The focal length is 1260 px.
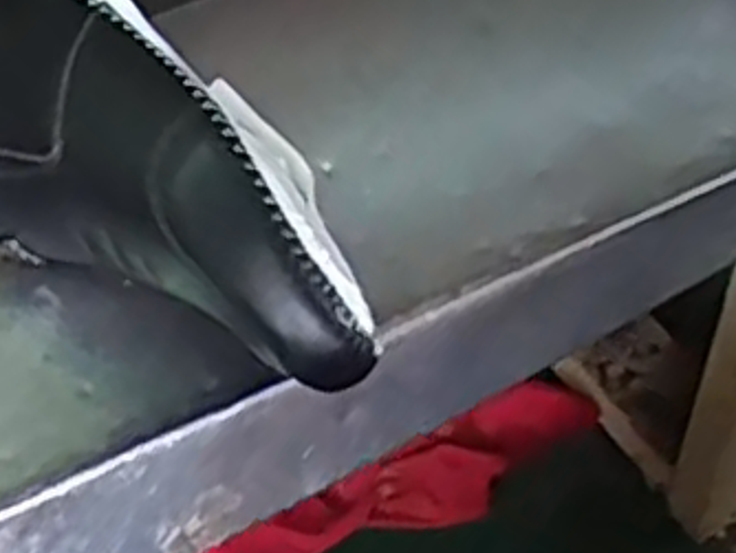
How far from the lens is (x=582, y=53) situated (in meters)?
0.561

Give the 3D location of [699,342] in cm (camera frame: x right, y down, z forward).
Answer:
(30.5, 6.1, 118.3)

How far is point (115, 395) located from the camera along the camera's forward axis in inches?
17.67

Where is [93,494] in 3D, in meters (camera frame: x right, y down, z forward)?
(-0.093, 0.074, 0.423)

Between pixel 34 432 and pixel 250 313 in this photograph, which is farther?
pixel 34 432

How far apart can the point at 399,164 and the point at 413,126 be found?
2.0cm

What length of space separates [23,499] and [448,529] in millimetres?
825

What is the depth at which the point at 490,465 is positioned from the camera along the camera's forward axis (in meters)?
1.205

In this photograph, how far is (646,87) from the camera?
55.2 cm

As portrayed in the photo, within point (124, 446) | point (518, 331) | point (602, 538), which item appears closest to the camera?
point (124, 446)

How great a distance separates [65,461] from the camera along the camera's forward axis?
0.429 metres

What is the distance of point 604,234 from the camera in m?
0.491

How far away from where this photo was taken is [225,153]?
0.405 meters

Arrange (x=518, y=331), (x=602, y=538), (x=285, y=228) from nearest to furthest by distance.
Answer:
1. (x=285, y=228)
2. (x=518, y=331)
3. (x=602, y=538)

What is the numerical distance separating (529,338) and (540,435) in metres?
0.733

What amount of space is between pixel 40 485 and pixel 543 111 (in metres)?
0.257

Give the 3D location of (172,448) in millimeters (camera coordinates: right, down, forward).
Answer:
(-67, 59, 431)

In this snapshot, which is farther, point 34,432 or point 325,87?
point 325,87

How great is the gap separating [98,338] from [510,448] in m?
0.786

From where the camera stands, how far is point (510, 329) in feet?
1.588

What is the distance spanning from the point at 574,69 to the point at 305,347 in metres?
0.227

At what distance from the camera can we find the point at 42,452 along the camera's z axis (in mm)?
431

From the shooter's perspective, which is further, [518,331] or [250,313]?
[518,331]
